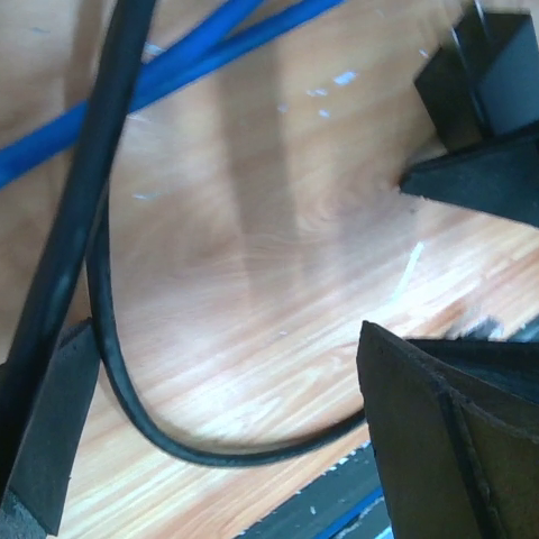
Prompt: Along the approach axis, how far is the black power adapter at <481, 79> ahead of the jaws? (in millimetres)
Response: 77 mm.

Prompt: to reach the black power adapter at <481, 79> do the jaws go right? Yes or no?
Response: Yes.

